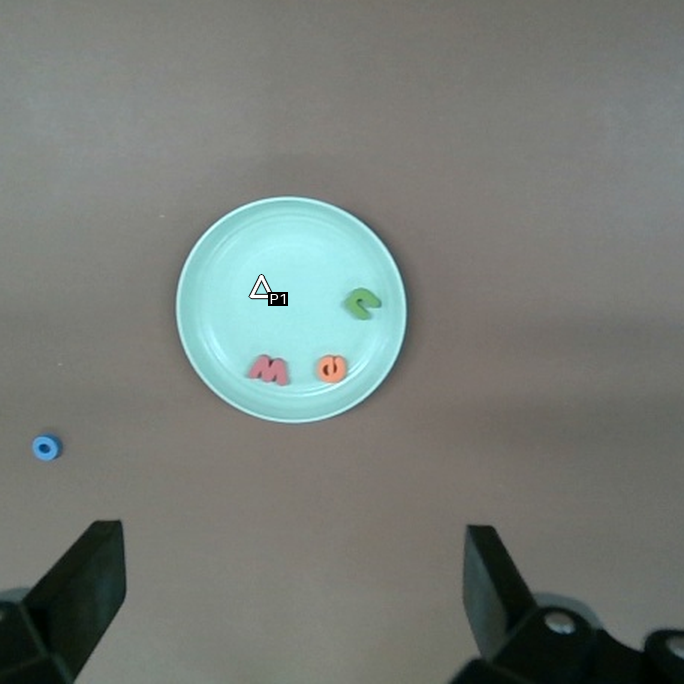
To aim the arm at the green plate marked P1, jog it 5.3 centimeters to the left and 5.4 centimeters up.
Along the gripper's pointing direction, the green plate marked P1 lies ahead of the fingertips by 35.9 centimeters.
